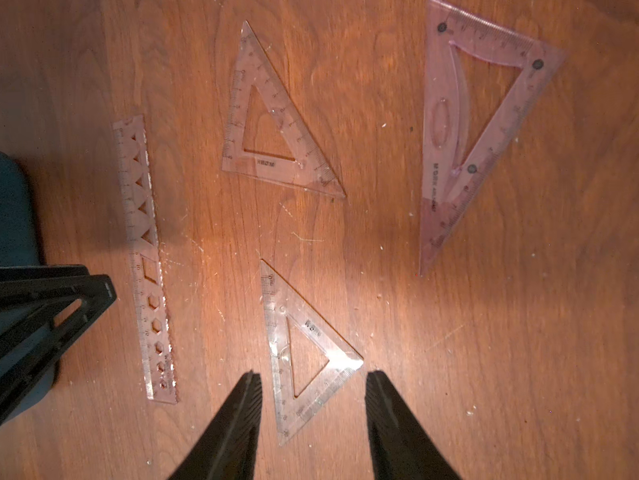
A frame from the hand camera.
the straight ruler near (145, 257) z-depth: 8.0 in
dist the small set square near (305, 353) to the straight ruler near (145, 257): 5.4 in
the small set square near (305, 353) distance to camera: 6.8 in
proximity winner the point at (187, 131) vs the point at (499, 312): the point at (499, 312)
